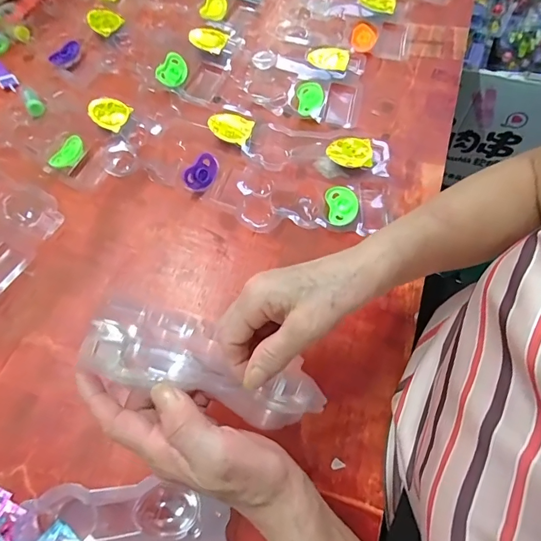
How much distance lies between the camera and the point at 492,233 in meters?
0.318

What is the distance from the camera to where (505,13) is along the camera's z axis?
0.806 meters

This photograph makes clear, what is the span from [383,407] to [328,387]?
2.12 inches

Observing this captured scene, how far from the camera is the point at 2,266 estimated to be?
1.457ft

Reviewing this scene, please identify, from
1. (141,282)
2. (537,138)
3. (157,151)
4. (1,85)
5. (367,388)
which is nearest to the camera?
(367,388)

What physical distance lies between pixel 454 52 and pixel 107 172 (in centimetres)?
48.0

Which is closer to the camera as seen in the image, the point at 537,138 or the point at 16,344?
the point at 16,344

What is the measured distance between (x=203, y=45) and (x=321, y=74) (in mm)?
163

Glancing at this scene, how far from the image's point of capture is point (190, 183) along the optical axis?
46.1 centimetres

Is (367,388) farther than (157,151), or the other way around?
(157,151)

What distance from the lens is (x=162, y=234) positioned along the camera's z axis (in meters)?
0.455

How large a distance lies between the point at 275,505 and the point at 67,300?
0.308 m

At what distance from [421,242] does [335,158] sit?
20.9cm

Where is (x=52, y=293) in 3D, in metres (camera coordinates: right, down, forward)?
(-0.231, 0.024, 0.429)

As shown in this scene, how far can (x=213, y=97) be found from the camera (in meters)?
0.514

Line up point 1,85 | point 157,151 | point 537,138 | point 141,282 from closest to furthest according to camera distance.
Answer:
point 141,282 < point 157,151 < point 1,85 < point 537,138

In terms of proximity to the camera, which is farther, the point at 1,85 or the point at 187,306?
the point at 1,85

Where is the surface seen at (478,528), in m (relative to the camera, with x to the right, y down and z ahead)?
(0.101, 0.126, 0.197)

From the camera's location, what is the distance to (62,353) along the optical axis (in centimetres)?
40.4

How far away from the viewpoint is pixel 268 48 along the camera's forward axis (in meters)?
0.551

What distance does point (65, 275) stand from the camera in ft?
1.432

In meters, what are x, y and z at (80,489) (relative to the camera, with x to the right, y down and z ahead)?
(-0.157, 0.181, 0.335)

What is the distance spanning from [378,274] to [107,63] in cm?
48.6
